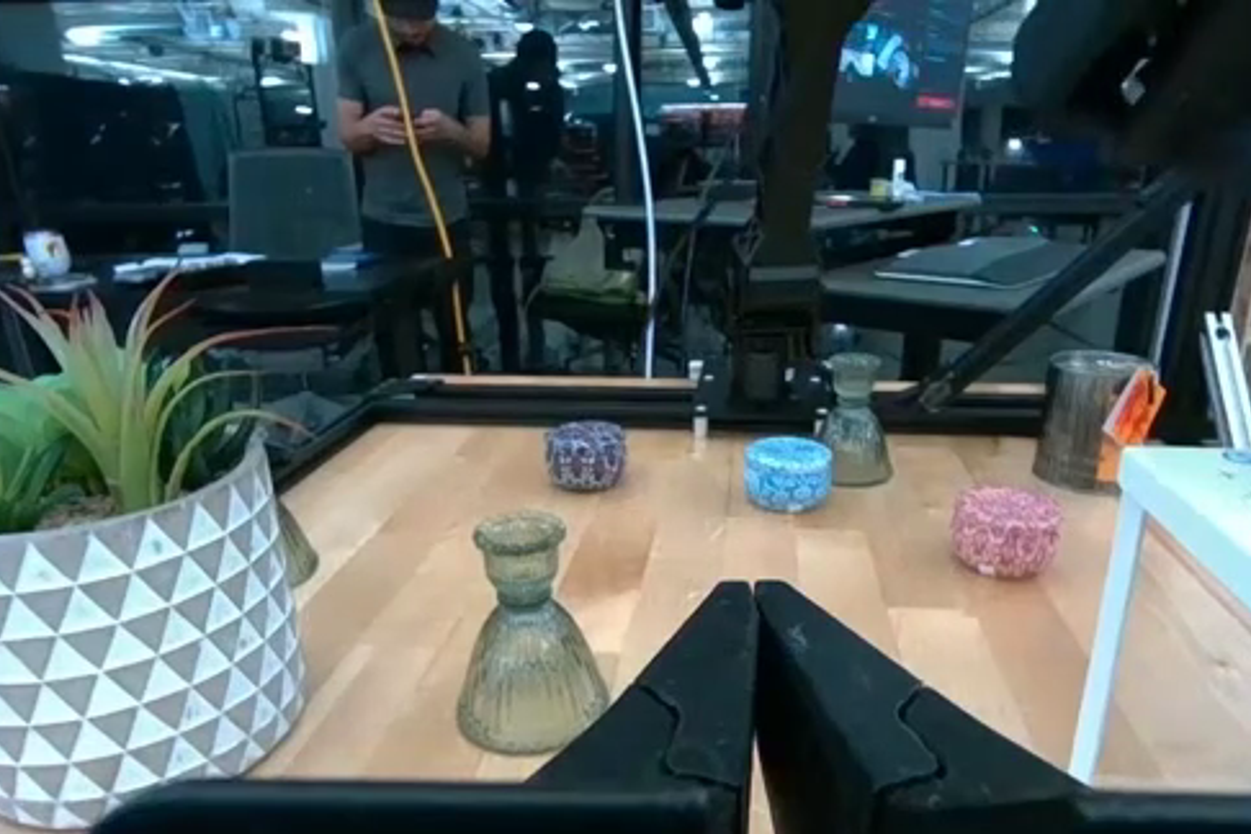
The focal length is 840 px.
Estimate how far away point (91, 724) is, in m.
0.303
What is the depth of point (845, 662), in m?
0.080
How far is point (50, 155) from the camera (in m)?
2.878
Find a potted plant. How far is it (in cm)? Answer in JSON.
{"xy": [75, 549], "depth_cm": 28.2}
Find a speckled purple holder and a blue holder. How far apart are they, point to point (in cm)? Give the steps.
Speckled purple holder: at (585, 441), depth ≈ 63.0 cm
Blue holder: at (791, 462), depth ≈ 59.0 cm
Difference in the image plane ≈ 15.0 cm
Depth difference = 63.0 − 59.0 = 4.0 cm
Straight-line distance = √(difference in the image plane² + depth difference²) = √(15.0² + 4.0²) = 15.5 cm
